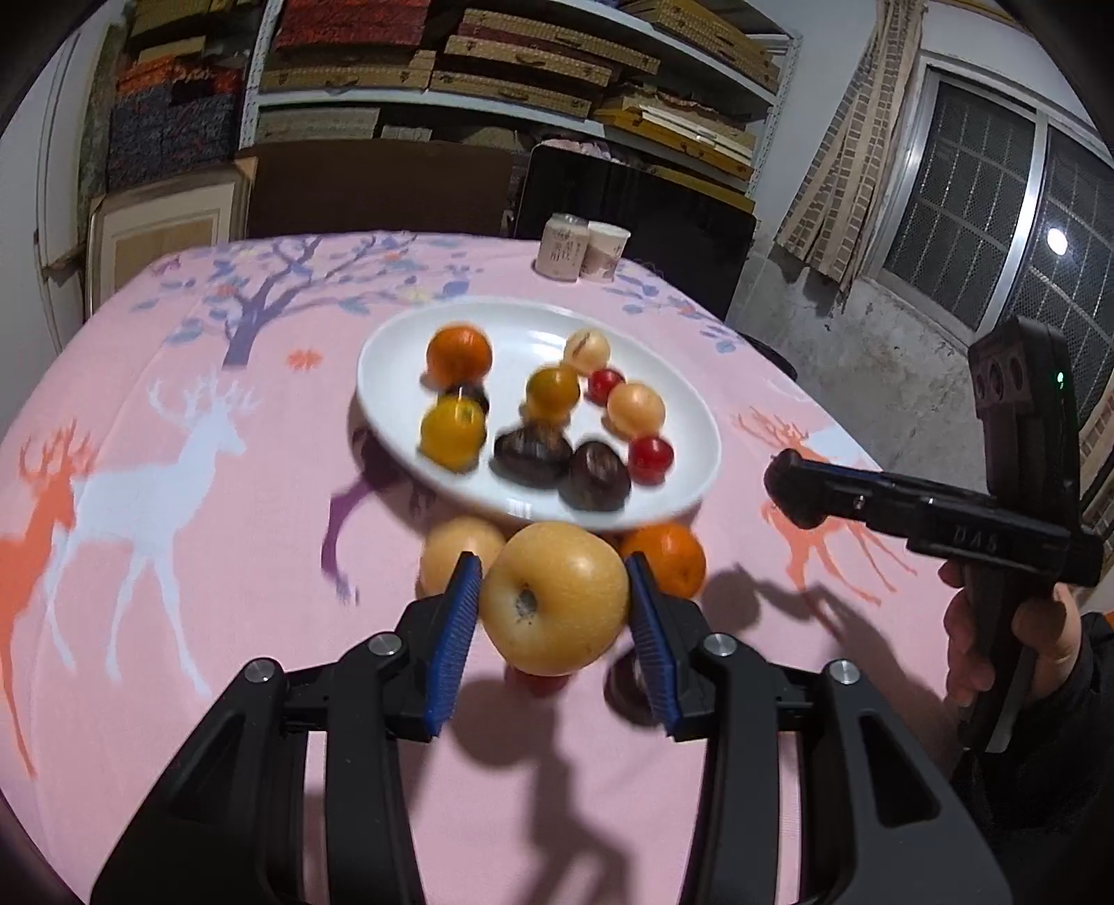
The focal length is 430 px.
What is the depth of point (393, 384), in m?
0.271
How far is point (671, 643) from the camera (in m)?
0.079
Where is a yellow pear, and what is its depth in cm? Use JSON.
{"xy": [555, 600], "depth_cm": 10.0}
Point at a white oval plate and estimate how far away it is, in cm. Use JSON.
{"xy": [686, 479], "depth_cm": 26.9}
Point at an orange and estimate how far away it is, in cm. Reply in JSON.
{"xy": [668, 557], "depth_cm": 18.9}
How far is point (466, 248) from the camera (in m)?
0.583
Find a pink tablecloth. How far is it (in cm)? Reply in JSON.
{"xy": [208, 557], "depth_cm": 15.8}
